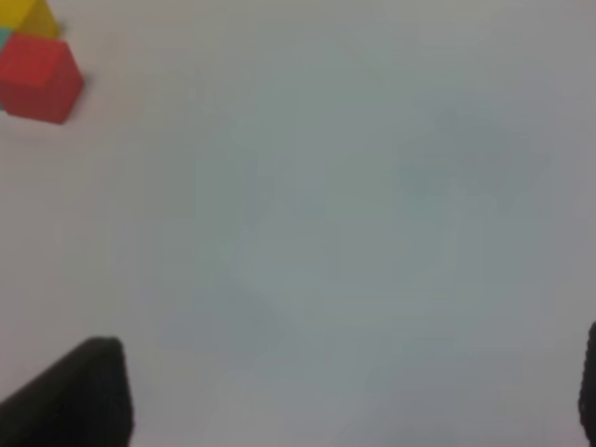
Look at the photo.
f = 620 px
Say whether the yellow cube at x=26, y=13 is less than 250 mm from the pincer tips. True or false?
False.
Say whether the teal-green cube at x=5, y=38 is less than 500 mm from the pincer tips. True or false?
True.
